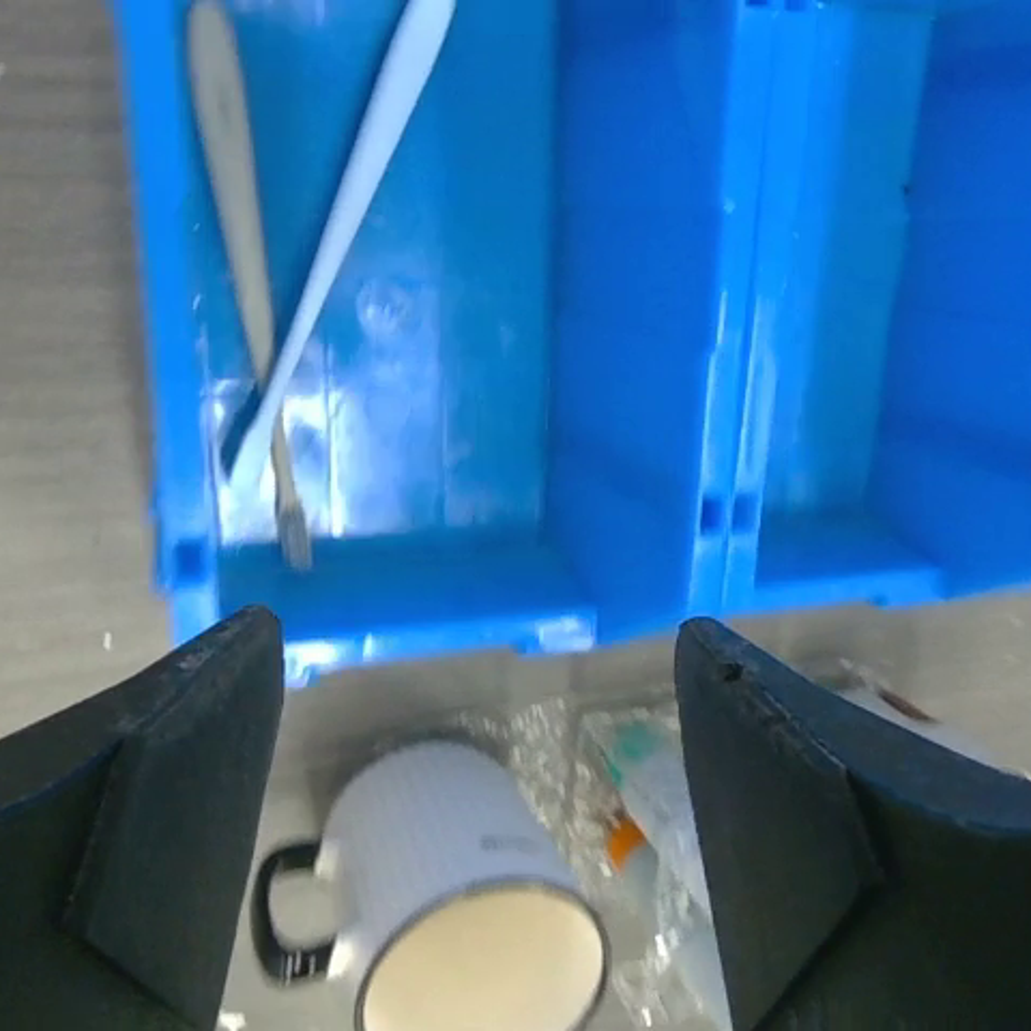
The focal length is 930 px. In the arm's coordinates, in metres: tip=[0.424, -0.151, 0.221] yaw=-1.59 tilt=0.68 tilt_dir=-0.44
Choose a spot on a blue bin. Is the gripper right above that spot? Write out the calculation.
Blue bin: at (514, 396)
Going straight down, the gripper lands at: (307, 436)
Gap right in the picture ≈ 0.078 m
Gap up in the picture ≈ 0.011 m
Picture right, in the arm's axes = (cos(yaw), sin(yaw)) = (cos(-1.59), sin(-1.59)) = (-0.019, -1.000)
Picture up, in the arm's axes = (-sin(yaw), cos(yaw)) = (1.000, -0.019)
Move = gap right × picture right + gap up × picture up = 0.078 × (-0.019, -1.000) + 0.011 × (1.000, -0.019) = (0.010, -0.078) m
Goal = tip + move = (0.424, -0.151) + (0.010, -0.078) = (0.434, -0.229) m
Distance to move = √(0.010² + (-0.078)²) = 0.079 m
Lined up (within 0.02 m)? 0.079 ≥ 0.02, so no
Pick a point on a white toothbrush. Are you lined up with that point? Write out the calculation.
White toothbrush: at (355, 198)
Going straight down, the gripper lands at: (307, 436)
Gap right in the picture ≈ 0.016 m
Gap up in the picture ≈ 0.079 m
Picture right, in the arm's axes = (cos(yaw), sin(yaw)) = (cos(-1.59), sin(-1.59)) = (-0.019, -1.000)
Picture up, in the arm's axes = (-sin(yaw), cos(yaw)) = (1.000, -0.019)
Move = gap right × picture right + gap up × picture up = 0.016 × (-0.019, -1.000) + 0.079 × (1.000, -0.019) = (0.079, -0.018) m
Goal = tip + move = (0.424, -0.151) + (0.079, -0.018) = (0.503, -0.169) m
Distance to move = √(0.079² + (-0.018)²) = 0.081 m
Lined up (within 0.02 m)? 0.081 ≥ 0.02, so no
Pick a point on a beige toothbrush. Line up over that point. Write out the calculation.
Beige toothbrush: at (215, 80)
Going straight down, the gripper lands at: (307, 436)
Gap right in the picture ≈ -0.025 m
Gap up in the picture ≈ 0.113 m
Picture right, in the arm's axes = (cos(yaw), sin(yaw)) = (cos(-1.59), sin(-1.59)) = (-0.019, -1.000)
Picture up, in the arm's axes = (-sin(yaw), cos(yaw)) = (1.000, -0.019)
Move = gap right × picture right + gap up × picture up = -0.025 × (-0.019, -1.000) + 0.113 × (1.000, -0.019) = (0.113, 0.023) m
Goal = tip + move = (0.424, -0.151) + (0.113, 0.023) = (0.537, -0.128) m
Distance to move = √(0.113² + 0.023²) = 0.115 m
Lined up already (within 0.02 m)? 0.115 ≥ 0.02, so no
